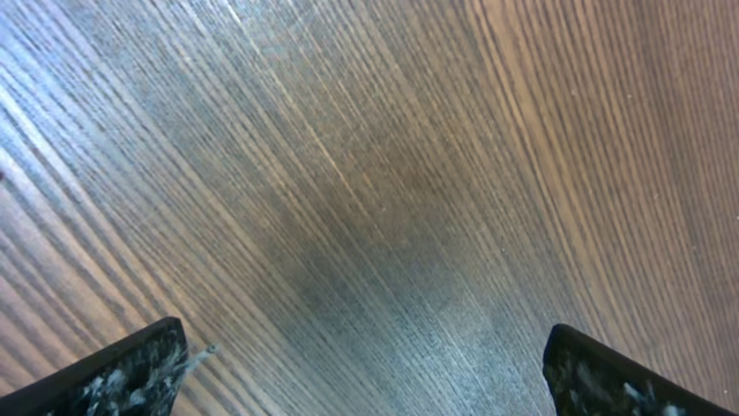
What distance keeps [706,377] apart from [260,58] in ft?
0.745

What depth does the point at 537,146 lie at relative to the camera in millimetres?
125

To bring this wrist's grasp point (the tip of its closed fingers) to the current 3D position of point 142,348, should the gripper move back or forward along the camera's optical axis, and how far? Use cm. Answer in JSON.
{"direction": "back", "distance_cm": 1.8}

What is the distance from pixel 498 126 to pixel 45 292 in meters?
0.150

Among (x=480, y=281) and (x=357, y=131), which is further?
(x=480, y=281)

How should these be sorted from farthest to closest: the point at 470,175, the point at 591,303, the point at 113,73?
the point at 591,303 → the point at 470,175 → the point at 113,73

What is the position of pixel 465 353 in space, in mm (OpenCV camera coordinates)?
(37, 55, 143)

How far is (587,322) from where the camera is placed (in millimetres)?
149

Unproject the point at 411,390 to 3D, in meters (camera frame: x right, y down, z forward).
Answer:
(0.016, 0.070, 0.144)

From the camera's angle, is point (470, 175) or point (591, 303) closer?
point (470, 175)

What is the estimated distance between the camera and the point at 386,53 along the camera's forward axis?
11.0 centimetres

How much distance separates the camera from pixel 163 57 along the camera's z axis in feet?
0.331

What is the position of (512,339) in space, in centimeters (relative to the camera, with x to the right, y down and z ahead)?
(5.5, 5.1, 14.5)

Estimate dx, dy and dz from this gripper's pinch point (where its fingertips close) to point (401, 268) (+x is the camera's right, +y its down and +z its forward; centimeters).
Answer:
(1.2, -1.3, 3.4)

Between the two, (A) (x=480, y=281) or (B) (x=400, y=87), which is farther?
(A) (x=480, y=281)

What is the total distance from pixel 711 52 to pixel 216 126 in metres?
0.165

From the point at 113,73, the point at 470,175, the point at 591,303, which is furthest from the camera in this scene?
the point at 591,303

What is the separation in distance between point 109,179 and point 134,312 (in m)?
0.043

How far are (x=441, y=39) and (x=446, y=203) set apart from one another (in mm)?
51

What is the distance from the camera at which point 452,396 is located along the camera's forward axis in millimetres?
148

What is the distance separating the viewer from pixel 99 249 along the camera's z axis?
0.366ft

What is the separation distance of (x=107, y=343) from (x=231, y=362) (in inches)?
1.54

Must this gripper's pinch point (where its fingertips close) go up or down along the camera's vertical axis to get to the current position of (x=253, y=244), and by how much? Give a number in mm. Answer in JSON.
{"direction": "up", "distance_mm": 22}

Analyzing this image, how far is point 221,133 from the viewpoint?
0.108 m

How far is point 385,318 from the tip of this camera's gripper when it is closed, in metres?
0.039

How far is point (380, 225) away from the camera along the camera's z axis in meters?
0.124

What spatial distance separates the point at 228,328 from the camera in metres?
0.125
